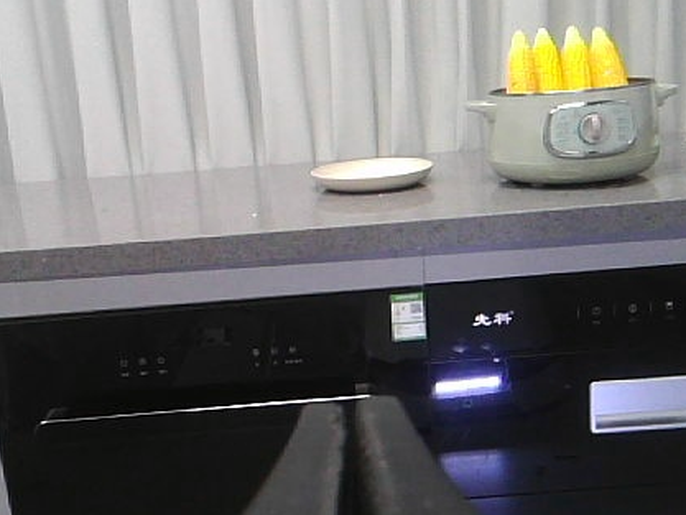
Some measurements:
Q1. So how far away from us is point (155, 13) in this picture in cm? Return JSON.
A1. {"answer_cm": 157.2}

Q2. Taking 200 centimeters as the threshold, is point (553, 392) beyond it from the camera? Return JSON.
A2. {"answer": false}

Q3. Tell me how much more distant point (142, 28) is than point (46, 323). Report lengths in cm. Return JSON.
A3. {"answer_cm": 52.0}

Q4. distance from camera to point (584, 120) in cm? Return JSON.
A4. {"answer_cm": 112.2}

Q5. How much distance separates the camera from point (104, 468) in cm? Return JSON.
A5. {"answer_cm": 109.4}

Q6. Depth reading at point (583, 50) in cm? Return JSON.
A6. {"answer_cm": 123.9}

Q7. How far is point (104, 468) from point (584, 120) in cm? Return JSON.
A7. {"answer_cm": 80.3}

